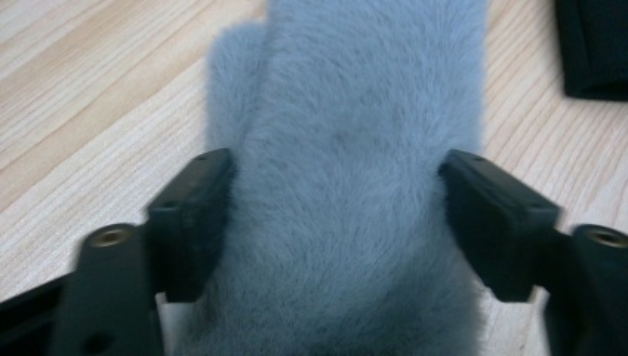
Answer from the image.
Q: Which is at a greater distance from the camera, the surface at (55,116) or the surface at (451,330)?
A) the surface at (451,330) B) the surface at (55,116)
A: B) the surface at (55,116)
Q: Which is at a greater distance from the camera, the surface at (225,34) or the surface at (376,318)?
A) the surface at (376,318) B) the surface at (225,34)
A: B) the surface at (225,34)
Q: Next, the distance between the surface at (422,54) and the surface at (30,126).
A) 29.4 cm B) 15.1 cm
A: B) 15.1 cm
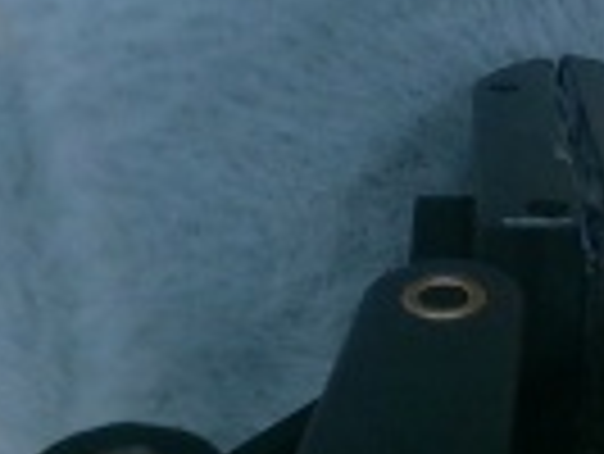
Q: Which is at a greater distance from the camera, the surface at (533,188) or the surface at (261,247)?
A) the surface at (261,247) B) the surface at (533,188)
A: A) the surface at (261,247)
Q: Which is at a greater distance from the camera, the surface at (315,442) or the surface at (56,429)?
A) the surface at (56,429) B) the surface at (315,442)
A: A) the surface at (56,429)
Q: Next, the distance between the surface at (311,247) and the surface at (533,188).
A) 2.5 cm B) 5.1 cm C) 1.8 cm D) 3.6 cm
A: D) 3.6 cm
